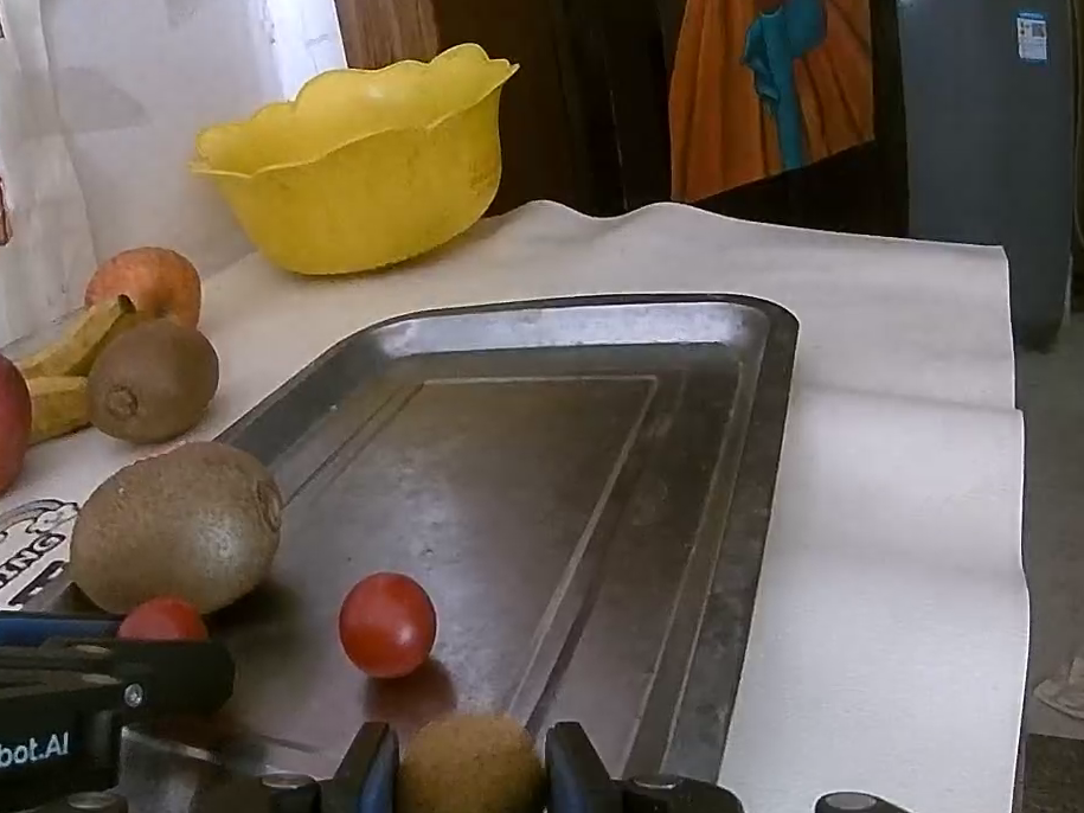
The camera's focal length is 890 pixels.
1. With the gripper opened to 6 cm, will the tomato fit between the fingers? True or false?
true
2. Depth-wise, which is further back, the small round brown fruit or the tomato? Reply in plain English.
The tomato, I'd say.
3. The kiwi — depth? In centimetres, please. Reply in plain English.
22.6 cm, roughly.
